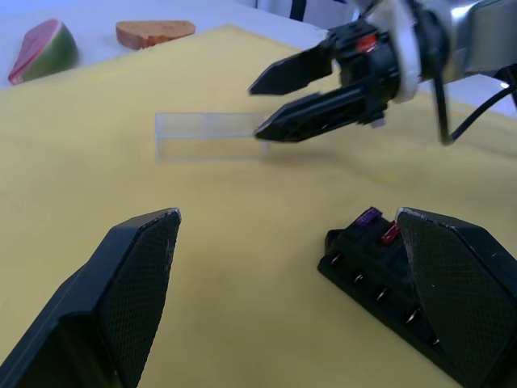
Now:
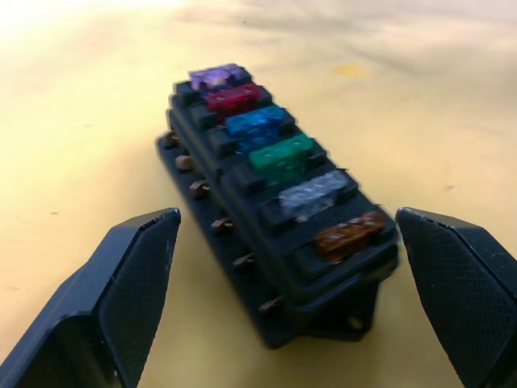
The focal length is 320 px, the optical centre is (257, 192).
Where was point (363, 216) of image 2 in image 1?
hidden
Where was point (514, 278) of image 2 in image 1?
on the gripper
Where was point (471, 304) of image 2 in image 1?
on the gripper
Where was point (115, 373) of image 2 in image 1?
on the gripper
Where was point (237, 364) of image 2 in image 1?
out of view
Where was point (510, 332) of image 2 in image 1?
on the gripper
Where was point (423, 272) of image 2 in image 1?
on the gripper
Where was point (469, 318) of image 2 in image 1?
on the gripper
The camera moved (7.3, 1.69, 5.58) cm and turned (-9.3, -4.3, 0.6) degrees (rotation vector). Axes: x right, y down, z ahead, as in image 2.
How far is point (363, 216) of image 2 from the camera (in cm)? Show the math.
Match in image 1: hidden, so can't triangulate
Depth ≈ 9.7 cm
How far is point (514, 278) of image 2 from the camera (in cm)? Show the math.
Match in image 1: it moves with the camera, so can't triangulate
Depth ≈ 6.1 cm
